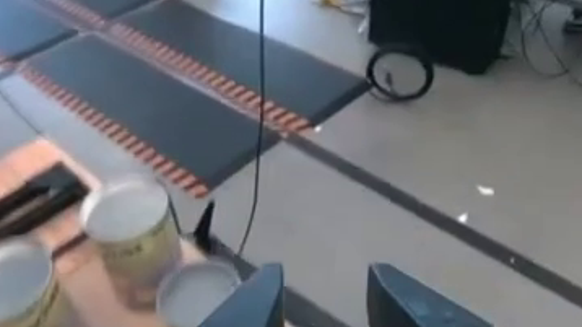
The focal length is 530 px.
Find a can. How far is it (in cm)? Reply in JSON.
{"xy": [125, 210], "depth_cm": 40.8}
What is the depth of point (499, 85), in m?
2.430
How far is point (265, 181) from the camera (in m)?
2.029
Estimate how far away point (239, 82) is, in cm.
249.5
